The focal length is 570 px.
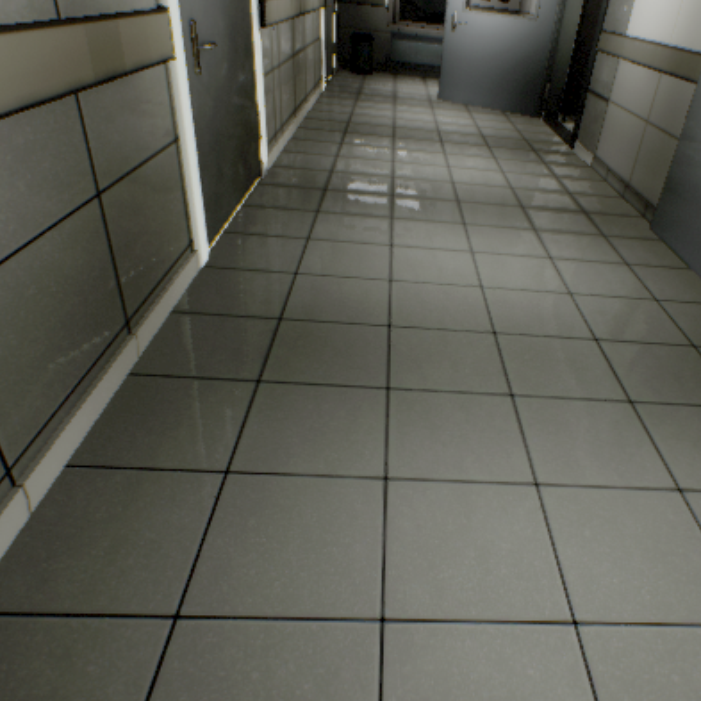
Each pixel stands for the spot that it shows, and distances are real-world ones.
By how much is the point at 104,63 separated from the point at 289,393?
121cm

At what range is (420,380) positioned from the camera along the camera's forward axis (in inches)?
90.8

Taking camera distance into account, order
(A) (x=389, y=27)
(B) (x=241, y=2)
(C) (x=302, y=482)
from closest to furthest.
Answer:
(C) (x=302, y=482) < (B) (x=241, y=2) < (A) (x=389, y=27)

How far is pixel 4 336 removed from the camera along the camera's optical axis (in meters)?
1.61

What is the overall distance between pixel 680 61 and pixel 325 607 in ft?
14.1

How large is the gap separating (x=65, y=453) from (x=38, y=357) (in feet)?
1.05

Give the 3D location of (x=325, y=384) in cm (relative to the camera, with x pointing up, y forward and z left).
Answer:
(-14, 227, 8)

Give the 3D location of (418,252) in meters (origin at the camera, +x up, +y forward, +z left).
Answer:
(0.58, 3.46, -0.43)

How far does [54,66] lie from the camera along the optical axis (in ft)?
5.56

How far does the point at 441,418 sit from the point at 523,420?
1.04 ft

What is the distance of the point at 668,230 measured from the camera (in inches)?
147

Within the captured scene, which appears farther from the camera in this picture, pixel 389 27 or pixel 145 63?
pixel 389 27

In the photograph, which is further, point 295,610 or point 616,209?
point 616,209

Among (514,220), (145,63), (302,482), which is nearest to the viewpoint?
(302,482)

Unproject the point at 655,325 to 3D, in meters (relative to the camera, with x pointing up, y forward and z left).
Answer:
(0.13, 2.77, -1.59)

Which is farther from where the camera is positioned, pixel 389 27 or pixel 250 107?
pixel 389 27

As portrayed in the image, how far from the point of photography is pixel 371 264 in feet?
10.7

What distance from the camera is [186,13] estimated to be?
9.11 feet

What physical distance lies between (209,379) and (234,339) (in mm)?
298

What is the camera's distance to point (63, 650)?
137 cm

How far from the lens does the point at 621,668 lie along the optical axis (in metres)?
1.28

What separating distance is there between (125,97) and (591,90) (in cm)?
512

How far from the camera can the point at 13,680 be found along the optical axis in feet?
4.32
